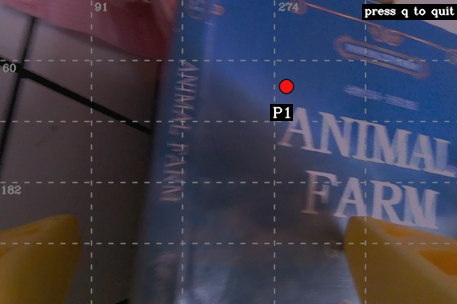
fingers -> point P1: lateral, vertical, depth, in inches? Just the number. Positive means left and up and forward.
-1.0, 1.5, 1.0
